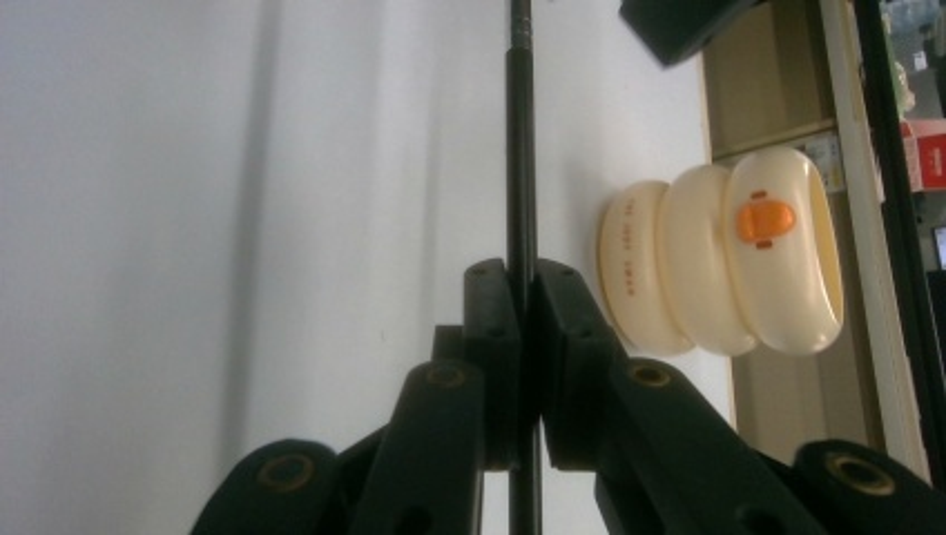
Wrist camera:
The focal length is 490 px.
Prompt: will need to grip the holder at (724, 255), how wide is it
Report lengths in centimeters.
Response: 12.8

